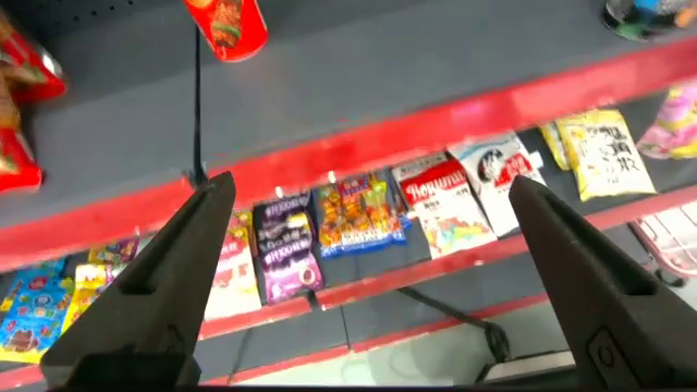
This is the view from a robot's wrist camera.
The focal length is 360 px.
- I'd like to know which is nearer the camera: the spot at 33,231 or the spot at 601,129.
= spot at 33,231
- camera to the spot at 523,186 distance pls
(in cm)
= 11.8
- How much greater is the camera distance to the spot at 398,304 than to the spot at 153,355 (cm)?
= 94.8
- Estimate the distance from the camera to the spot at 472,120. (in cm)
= 30.8
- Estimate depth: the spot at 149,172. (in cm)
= 31.5
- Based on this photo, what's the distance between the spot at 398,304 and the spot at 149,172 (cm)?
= 82.8
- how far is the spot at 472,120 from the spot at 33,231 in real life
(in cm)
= 40.4
